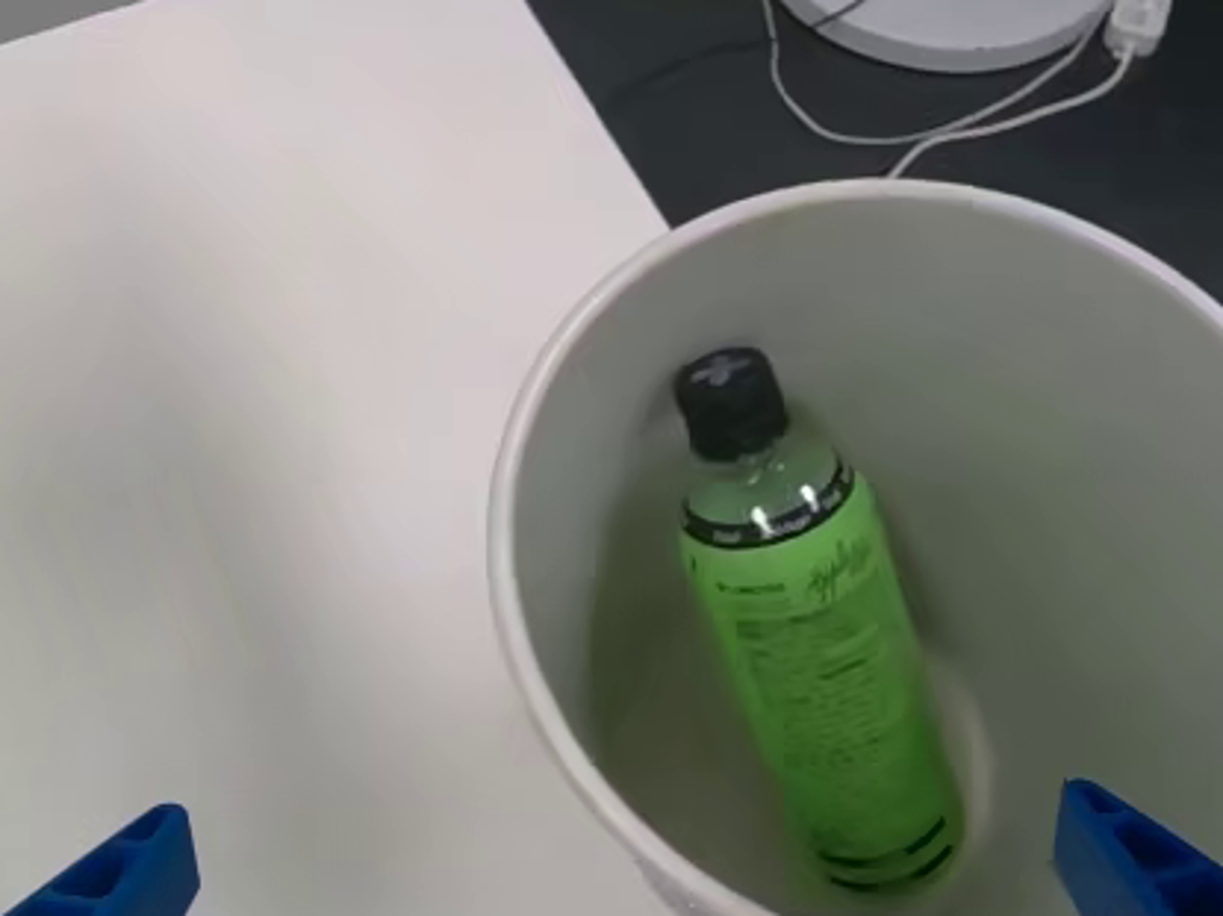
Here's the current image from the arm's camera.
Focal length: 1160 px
> Between saying the bottle located at (803, 590) is on the photo's right and saying it is on the photo's left, which is the mistake, the second or the first?
The second
> Sorting detections by x ascending, would the bottle located at (803, 590) come before or after an object sitting exactly at the image centre?
After
